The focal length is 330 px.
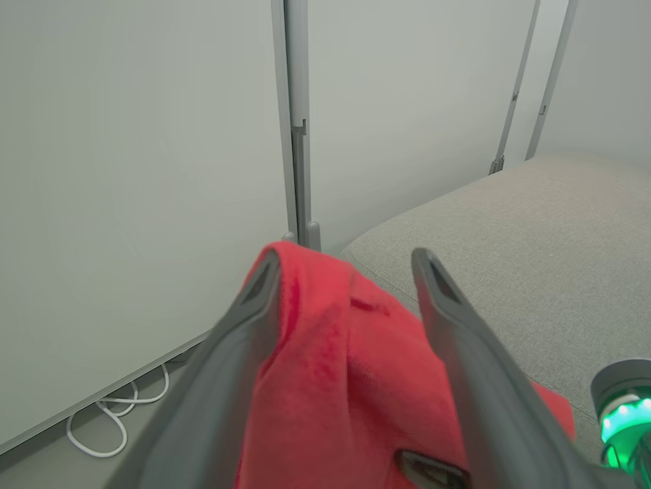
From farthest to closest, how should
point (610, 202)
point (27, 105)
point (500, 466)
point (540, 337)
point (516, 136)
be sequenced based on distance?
point (516, 136), point (610, 202), point (27, 105), point (540, 337), point (500, 466)

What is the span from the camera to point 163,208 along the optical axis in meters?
0.62

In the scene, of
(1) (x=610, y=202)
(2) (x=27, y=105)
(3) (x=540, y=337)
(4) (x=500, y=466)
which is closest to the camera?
(4) (x=500, y=466)

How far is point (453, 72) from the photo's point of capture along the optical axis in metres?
0.98

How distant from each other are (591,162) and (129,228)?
123.5 cm

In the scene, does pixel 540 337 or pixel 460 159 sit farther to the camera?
pixel 460 159

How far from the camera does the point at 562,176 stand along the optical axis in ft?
2.54

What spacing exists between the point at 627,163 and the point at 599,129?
196mm

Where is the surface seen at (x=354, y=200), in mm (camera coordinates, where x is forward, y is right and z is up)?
(950, 86, 129)

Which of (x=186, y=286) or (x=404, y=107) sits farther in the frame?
(x=404, y=107)

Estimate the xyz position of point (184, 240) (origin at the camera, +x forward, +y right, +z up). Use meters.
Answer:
(0.667, -0.267, 0.008)

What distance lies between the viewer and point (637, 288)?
16.82 inches

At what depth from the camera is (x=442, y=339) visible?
76 mm

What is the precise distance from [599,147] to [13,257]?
5.247 feet

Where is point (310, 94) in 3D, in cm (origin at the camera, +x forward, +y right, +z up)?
(71.0, -3.0, 32.3)

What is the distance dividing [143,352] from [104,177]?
1.198 ft

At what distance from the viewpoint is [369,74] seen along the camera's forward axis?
78.2cm

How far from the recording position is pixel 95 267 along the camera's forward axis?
0.58 m

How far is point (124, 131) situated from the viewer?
529 mm

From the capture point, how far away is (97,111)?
497mm

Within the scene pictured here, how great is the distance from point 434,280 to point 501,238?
21.25 inches

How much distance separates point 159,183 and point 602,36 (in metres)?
1.39

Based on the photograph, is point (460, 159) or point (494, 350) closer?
point (494, 350)
